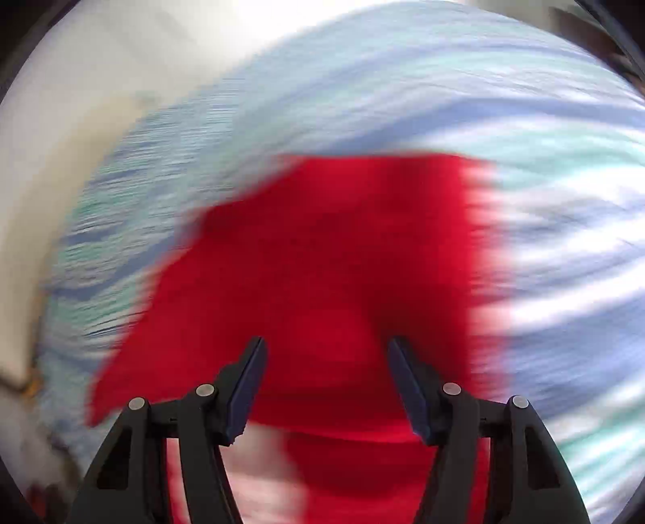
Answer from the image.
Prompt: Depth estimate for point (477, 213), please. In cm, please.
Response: 12.7 centimeters.

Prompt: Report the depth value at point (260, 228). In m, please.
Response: 0.189 meters.

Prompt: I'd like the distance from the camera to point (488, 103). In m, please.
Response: 0.143 meters.

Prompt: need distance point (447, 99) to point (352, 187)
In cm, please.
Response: 13.1 centimeters.

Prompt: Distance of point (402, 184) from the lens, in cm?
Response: 15.2 centimeters.

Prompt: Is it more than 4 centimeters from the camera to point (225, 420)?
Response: Yep.

